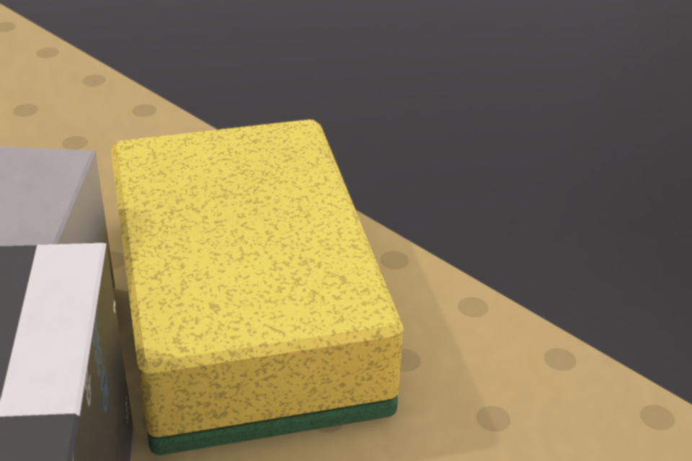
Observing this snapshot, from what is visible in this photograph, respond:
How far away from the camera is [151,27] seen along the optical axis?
2.443 m

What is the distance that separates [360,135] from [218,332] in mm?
1853

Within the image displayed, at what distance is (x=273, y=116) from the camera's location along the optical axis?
7.072ft

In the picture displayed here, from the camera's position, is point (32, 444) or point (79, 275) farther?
point (79, 275)

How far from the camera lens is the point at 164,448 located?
0.909 feet

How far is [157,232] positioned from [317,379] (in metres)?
0.064

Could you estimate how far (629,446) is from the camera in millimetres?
285

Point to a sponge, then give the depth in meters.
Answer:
(251,287), 0.282 meters

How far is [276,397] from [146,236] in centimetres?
6.0

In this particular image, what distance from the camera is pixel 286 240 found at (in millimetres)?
298

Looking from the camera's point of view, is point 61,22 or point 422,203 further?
point 61,22

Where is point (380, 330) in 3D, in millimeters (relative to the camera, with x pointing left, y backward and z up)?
(-9, -272, -25)

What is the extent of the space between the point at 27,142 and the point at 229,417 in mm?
166

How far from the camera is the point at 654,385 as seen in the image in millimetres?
304

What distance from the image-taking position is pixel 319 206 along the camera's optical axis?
311 mm

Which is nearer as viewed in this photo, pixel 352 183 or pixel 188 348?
pixel 188 348

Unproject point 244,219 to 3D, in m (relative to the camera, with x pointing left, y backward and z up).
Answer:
(0.029, -0.306, 0.003)

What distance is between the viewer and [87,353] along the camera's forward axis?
219mm
